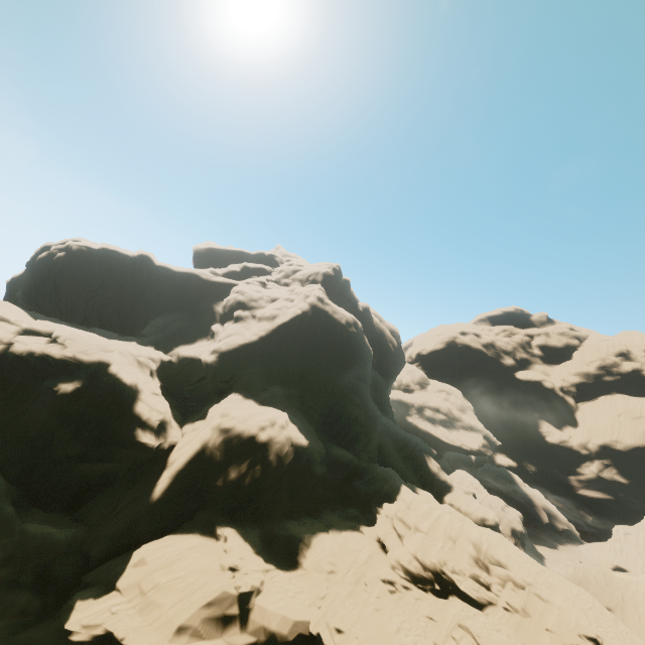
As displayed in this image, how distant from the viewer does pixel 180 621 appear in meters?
15.7

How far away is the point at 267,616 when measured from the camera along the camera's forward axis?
55.7ft

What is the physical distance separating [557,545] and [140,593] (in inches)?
3218

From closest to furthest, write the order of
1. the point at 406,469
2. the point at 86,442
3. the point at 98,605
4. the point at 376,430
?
the point at 98,605
the point at 86,442
the point at 376,430
the point at 406,469

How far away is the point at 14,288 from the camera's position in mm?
47156

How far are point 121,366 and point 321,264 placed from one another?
131ft

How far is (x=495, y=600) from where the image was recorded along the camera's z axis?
1986 centimetres

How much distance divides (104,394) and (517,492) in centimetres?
8832

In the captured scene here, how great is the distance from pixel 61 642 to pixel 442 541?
22.8 m

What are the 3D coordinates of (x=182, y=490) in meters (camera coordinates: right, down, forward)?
(-10.13, 12.18, 23.41)

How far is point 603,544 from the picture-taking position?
182 feet

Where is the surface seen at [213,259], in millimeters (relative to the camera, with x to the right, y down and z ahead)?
(-21785, -12549, 64250)

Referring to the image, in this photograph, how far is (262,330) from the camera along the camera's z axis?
38688 mm

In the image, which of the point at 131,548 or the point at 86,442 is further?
the point at 86,442

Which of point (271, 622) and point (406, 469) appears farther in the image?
point (406, 469)

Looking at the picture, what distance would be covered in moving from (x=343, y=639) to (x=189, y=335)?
105 ft

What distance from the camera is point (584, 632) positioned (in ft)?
57.0

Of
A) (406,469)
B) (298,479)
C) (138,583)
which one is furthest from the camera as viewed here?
(406,469)

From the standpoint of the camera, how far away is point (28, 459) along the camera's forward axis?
2264 centimetres

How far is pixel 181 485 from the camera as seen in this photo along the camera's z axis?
23.5m

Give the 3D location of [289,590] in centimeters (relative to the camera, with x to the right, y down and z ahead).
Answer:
(-192, 1571, 1894)

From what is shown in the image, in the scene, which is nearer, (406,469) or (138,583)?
(138,583)

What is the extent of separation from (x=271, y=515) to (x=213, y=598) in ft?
24.8
